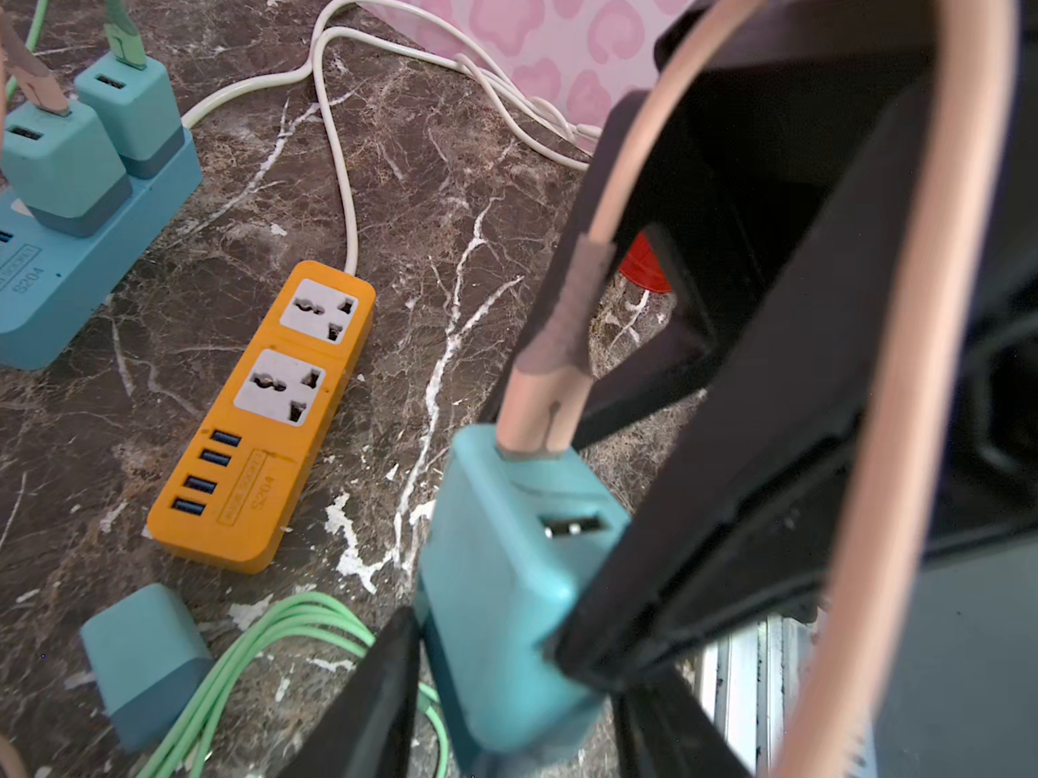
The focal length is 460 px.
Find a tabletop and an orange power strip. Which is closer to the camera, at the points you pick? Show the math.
Tabletop: pixel (444, 178), depth ~ 40.2 cm
Orange power strip: pixel (261, 422), depth ~ 22.5 cm
Compare the depths: 22.5 < 40.2
Closer to the camera: orange power strip
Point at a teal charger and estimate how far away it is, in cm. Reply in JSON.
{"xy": [497, 597], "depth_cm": 6.8}
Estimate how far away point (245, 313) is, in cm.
28.0
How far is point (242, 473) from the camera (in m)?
0.212
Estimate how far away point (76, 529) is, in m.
0.205
